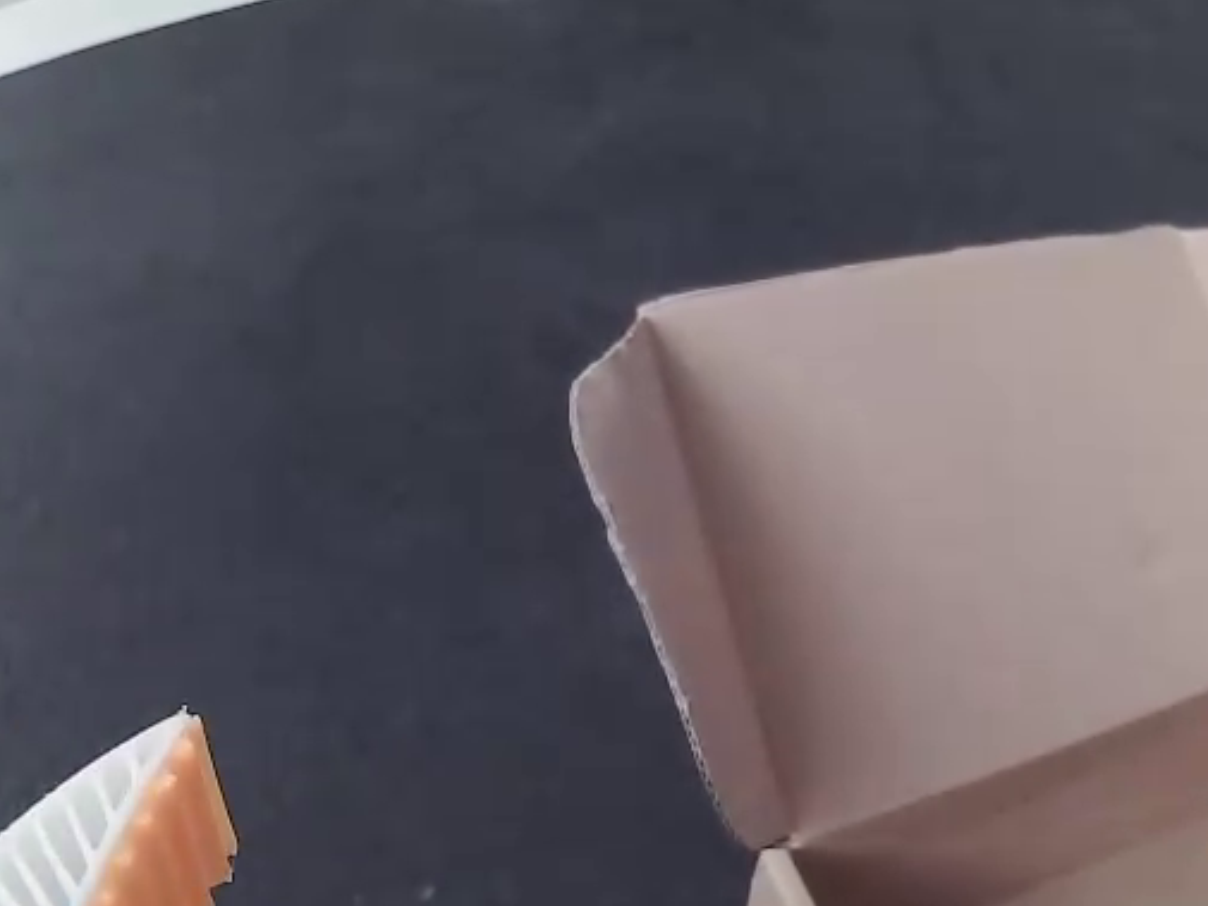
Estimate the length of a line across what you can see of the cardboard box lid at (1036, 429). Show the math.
Physical span ≈ 12.7 cm
Edges: (977, 249), (1133, 718)
Span in the image = sqrt((1133 - 977)^2 + (718 - 249)^2) = 494 px
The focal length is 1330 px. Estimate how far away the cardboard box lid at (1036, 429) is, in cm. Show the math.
Distance = focal length * physical span / span in the image = 1330 * 12.7 / 494 = 34.2 cm
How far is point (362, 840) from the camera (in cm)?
37.4
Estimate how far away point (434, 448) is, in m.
0.48
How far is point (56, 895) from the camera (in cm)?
9.5
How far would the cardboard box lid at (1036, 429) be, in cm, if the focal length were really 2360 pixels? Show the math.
Distance = focal length * physical span / span in the image = 2360 * 12.7 / 494 = 60.7 cm
